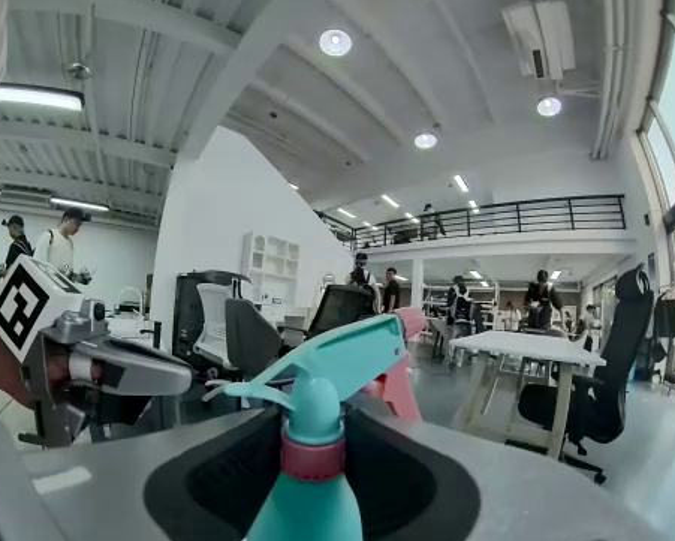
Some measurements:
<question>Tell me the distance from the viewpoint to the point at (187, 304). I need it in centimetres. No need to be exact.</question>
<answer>185 cm.</answer>
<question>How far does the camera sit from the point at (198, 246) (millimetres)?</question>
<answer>2797 mm.</answer>
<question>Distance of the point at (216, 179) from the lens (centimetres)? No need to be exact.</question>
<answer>304 cm.</answer>
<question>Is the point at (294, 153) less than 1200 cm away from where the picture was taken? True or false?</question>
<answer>True.</answer>
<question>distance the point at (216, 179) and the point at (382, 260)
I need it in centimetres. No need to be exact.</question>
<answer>455 cm.</answer>
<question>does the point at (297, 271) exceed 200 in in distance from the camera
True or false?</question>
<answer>False.</answer>
